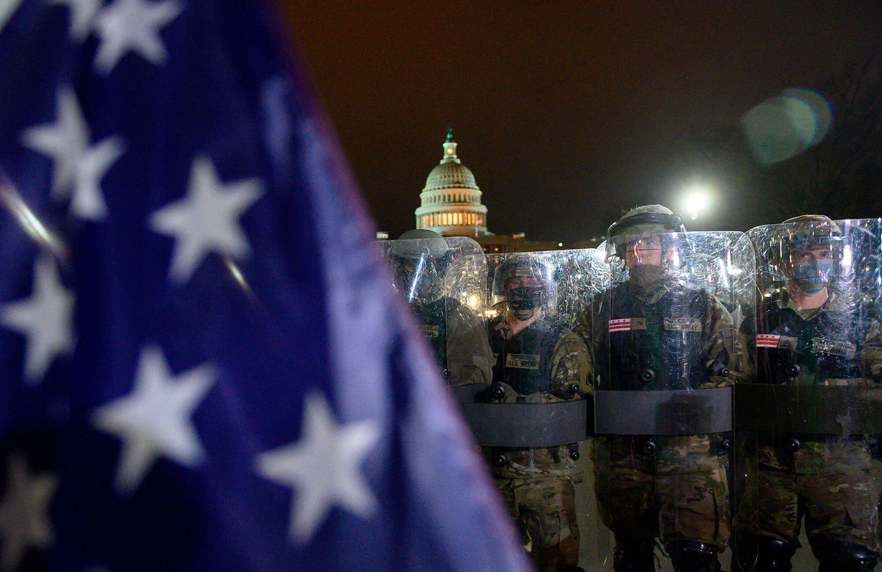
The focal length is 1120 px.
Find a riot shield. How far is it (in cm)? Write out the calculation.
Location: (447, 302)
Endpoints: (424, 240), (479, 384)
Size in the image = sqrt((479 - 424)^2 + (384 - 240)^2) = 154 px
True size: about 57.4 cm
Distance from the camera = focal length * true size / size in the image = 1120 * 57.4 / 154 = 417.5 cm
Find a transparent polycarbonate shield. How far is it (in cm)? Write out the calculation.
Location: (667, 388)
Endpoints: (649, 565), (683, 234)
Size in the image = sqrt((683 - 649)^2 + (565 - 234)^2) = 333 px
True size: about 109.4 cm
Distance from the camera = focal length * true size / size in the image = 1120 * 109.4 / 333 = 368.0 cm
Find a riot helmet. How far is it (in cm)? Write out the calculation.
Location: (645, 242)
Endpoints: (639, 288), (650, 205)
Size in the image = sqrt((650 - 639)^2 + (288 - 205)^2) = 84 px
True size: about 29.0 cm
Distance from the camera = focal length * true size / size in the image = 1120 * 29.0 / 84 = 386.7 cm
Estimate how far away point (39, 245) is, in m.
2.10
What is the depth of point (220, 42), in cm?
212.0
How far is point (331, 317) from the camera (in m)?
2.06
